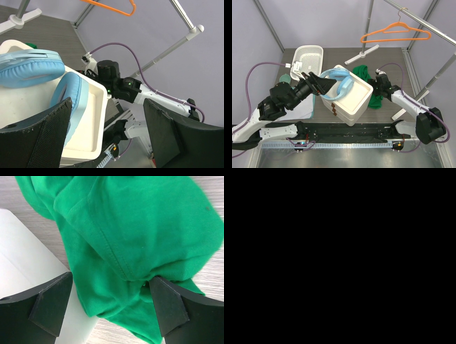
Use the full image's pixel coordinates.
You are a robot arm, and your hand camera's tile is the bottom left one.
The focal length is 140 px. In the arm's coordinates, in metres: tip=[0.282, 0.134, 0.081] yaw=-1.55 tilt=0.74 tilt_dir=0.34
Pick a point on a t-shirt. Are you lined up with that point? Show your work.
T-shirt: pixel (140, 228)
Spot straight below the gripper: (110, 275)
Error right in the picture ≈ 0.031 m
Error up in the picture ≈ 0.050 m
Picture right, in the arm's axes = (cos(yaw), sin(yaw)) = (cos(-1.55), sin(-1.55)) = (0.021, -1.000)
Picture up, in the arm's axes = (-sin(yaw), cos(yaw)) = (1.000, 0.021)
Move = error right × picture right + error up × picture up = 0.031 × (0.021, -1.000) + 0.050 × (1.000, 0.021) = (0.051, -0.030) m
Target = tip + move = (0.282, 0.134) + (0.051, -0.030) = (0.333, 0.104) m
Distance to move = √(0.051² + (-0.030)²) = 0.059 m
Lined up (within 0.02 m)? 0.059 ≥ 0.02, so no
